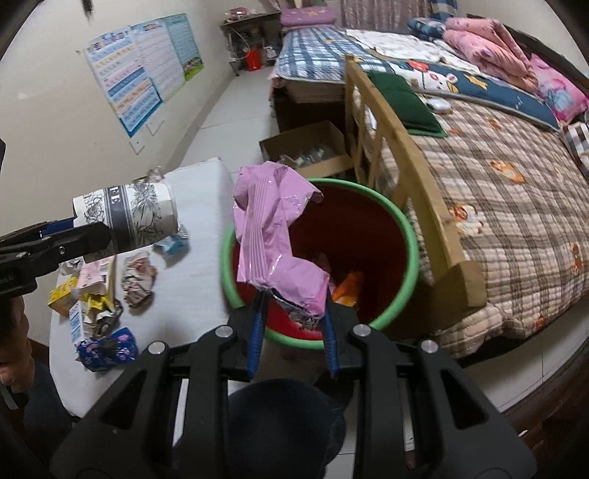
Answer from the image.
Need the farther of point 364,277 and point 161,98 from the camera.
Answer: Probably point 161,98.
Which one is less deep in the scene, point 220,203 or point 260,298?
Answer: Point 260,298, by the look of it.
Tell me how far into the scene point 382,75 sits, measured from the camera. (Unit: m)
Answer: Close to 0.589 m.
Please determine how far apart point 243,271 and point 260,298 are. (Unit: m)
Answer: Straight line: 0.016 m.
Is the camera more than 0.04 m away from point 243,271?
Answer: Yes.
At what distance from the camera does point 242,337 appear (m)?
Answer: It's roughly 0.077 m from the lens.
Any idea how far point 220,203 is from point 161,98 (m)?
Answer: 1.178 m or so.
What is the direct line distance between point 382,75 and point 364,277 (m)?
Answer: I get 0.661 m.
